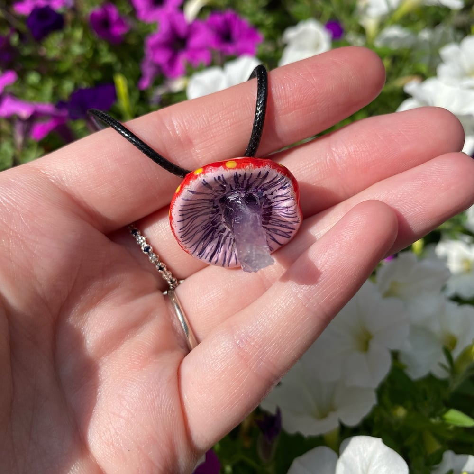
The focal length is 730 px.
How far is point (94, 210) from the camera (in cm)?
26.9
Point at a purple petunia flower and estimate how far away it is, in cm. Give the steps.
Location: (175, 48)
Endpoints: (138, 85), (205, 24)
Size in pixels = sqrt((205 - 138)^2 + (85 - 24)^2) = 91 px
True size: about 5.0 cm
Depth = focal length * true size / size in pixels = 730 * 5.0 / 91 = 40.1 cm
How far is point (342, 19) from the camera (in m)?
0.421
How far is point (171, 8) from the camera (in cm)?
42.3
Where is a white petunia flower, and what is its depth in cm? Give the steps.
Location: (316, 401)
Endpoints: (263, 399), (371, 407)
Size in pixels = sqrt((371 - 263)^2 + (407 - 399)^2) = 108 px
True size: about 4.1 cm
Depth = focal length * true size / size in pixels = 730 * 4.1 / 108 = 27.7 cm
